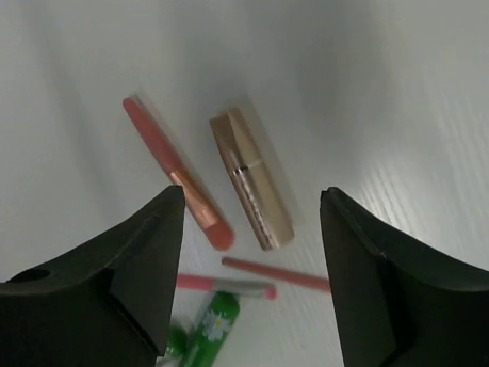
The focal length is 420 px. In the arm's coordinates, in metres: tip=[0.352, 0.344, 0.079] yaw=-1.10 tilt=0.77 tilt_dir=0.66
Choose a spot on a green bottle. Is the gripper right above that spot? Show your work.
Green bottle: pixel (204, 339)
Where the gripper would land: (281, 157)
Offset right in the picture ≈ -0.044 m
Offset up in the picture ≈ -0.108 m
Picture right, in the arm's axes = (cos(yaw), sin(yaw)) = (cos(-1.10), sin(-1.10)) = (0.454, -0.891)
Picture up, in the arm's axes = (-sin(yaw), cos(yaw)) = (0.891, 0.454)
Move = offset right · picture right + offset up · picture up = -0.044 · (0.454, -0.891) + (-0.108) · (0.891, 0.454) = (-0.116, -0.010) m
Goal = tip + move = (0.352, 0.344) + (-0.116, -0.010) = (0.236, 0.334) m
Length of the move = √((-0.116)² + (-0.010)²) = 0.116 m
Lined up (within 0.02 m)? 0.116 ≥ 0.02, so no
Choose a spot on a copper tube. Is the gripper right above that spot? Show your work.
Copper tube: pixel (251, 179)
Where the gripper would land: (281, 157)
Offset right in the picture ≈ -0.015 m
Offset up in the picture ≈ -0.012 m
Picture right, in the arm's axes = (cos(yaw), sin(yaw)) = (cos(-1.10), sin(-1.10)) = (0.454, -0.891)
Picture up, in the arm's axes = (-sin(yaw), cos(yaw)) = (0.891, 0.454)
Move = offset right · picture right + offset up · picture up = -0.015 · (0.454, -0.891) + (-0.012) · (0.891, 0.454) = (-0.018, 0.008) m
Goal = tip + move = (0.352, 0.344) + (-0.018, 0.008) = (0.334, 0.352) m
Length of the move = √((-0.018)² + 0.008²) = 0.01970 m
Lined up (within 0.02 m)? 0.01970 < 0.02, so yes
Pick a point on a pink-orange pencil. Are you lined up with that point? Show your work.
Pink-orange pencil: pixel (175, 172)
Where the gripper would land: (281, 157)
Offset right in the picture ≈ -0.061 m
Offset up in the picture ≈ -0.009 m
Picture right, in the arm's axes = (cos(yaw), sin(yaw)) = (cos(-1.10), sin(-1.10)) = (0.454, -0.891)
Picture up, in the arm's axes = (-sin(yaw), cos(yaw)) = (0.891, 0.454)
Move = offset right · picture right + offset up · picture up = -0.061 · (0.454, -0.891) + (-0.009) · (0.891, 0.454) = (-0.036, 0.050) m
Goal = tip + move = (0.352, 0.344) + (-0.036, 0.050) = (0.316, 0.394) m
Length of the move = √((-0.036)² + 0.050²) = 0.062 m
Lined up (within 0.02 m)? 0.062 ≥ 0.02, so no
